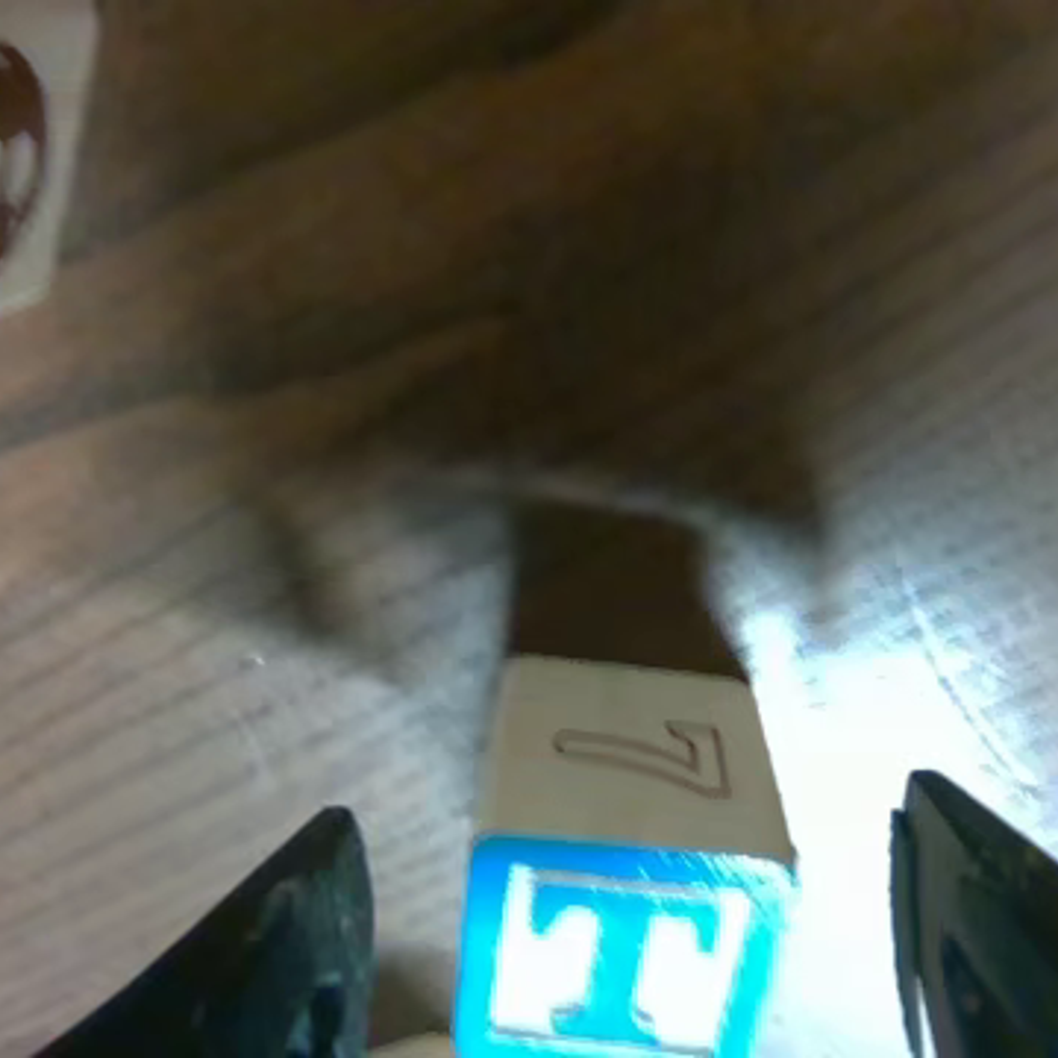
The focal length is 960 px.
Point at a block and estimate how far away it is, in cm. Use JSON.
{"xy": [630, 886], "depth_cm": 8.7}
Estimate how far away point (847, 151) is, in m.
0.091
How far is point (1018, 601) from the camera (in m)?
0.109
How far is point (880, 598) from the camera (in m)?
0.109
